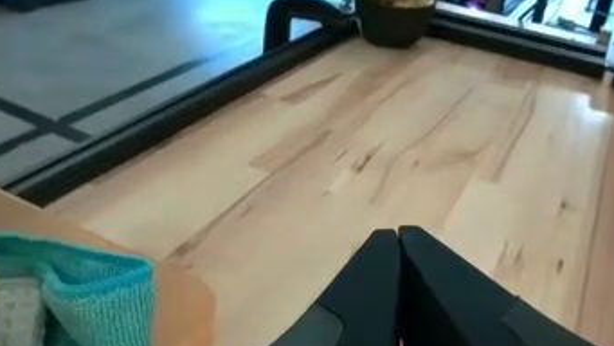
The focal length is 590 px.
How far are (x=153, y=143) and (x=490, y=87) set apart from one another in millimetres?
365

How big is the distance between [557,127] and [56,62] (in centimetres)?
260.1

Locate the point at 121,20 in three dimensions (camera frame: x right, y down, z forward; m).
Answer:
(-1.026, -0.848, 3.267)

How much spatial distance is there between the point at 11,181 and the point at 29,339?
0.555ft

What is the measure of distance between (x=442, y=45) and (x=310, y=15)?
17.3 cm

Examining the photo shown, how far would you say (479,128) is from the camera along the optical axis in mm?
539

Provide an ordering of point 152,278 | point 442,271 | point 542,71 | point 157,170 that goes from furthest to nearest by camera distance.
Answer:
point 542,71, point 157,170, point 152,278, point 442,271

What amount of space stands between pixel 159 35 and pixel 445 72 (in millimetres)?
2713

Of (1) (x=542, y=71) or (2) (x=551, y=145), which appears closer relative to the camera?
(2) (x=551, y=145)

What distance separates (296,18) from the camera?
0.72 meters

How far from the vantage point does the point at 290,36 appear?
2.390 feet

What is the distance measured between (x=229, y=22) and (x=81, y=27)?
78.7 centimetres

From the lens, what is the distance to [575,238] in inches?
15.77

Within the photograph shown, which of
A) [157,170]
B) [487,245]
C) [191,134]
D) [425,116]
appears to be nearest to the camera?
[487,245]

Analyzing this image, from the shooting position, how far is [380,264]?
8.7 centimetres

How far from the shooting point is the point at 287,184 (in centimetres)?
43.1

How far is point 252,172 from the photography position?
442mm

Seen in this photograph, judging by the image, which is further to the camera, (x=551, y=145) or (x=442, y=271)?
(x=551, y=145)

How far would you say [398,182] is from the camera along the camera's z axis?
17.55 inches

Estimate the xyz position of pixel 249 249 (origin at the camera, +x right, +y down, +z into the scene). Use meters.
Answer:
(-0.035, 0.047, 0.366)

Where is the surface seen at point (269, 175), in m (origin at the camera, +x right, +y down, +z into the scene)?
(-0.028, 0.002, 0.439)

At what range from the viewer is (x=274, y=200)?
41.2cm

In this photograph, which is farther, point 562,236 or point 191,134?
point 191,134
